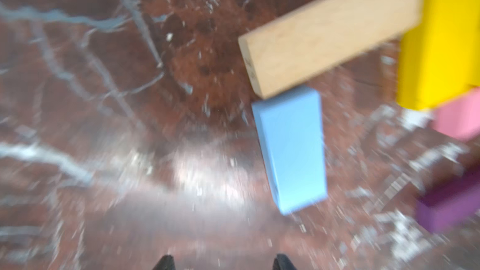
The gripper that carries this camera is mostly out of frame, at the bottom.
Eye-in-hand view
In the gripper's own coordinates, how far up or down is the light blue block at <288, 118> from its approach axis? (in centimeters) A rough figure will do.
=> In the gripper's frame, the vertical correction needed to align with the light blue block at <288, 118> is 6 cm up.
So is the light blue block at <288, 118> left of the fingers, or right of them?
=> From the hand's current position, the light blue block at <288, 118> is to the right.
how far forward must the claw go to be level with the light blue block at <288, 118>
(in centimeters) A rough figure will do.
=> The along-axis distance from the fingertips to the light blue block at <288, 118> works out to 3 cm.
